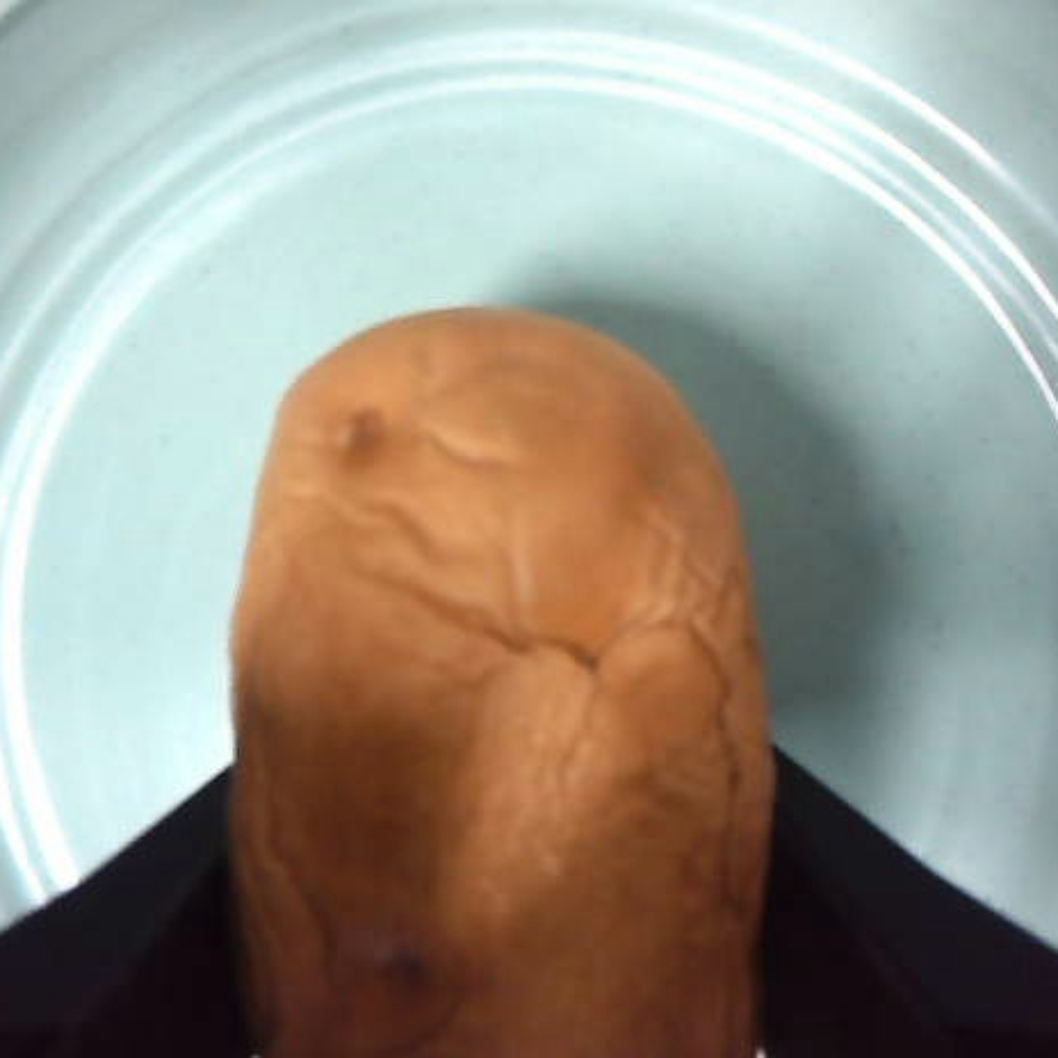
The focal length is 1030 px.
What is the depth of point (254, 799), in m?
0.083
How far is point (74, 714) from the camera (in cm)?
14.1
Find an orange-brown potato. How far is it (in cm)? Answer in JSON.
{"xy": [500, 806], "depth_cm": 7.6}
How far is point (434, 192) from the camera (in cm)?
12.7
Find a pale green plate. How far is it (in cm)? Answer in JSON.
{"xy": [890, 204], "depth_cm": 11.5}
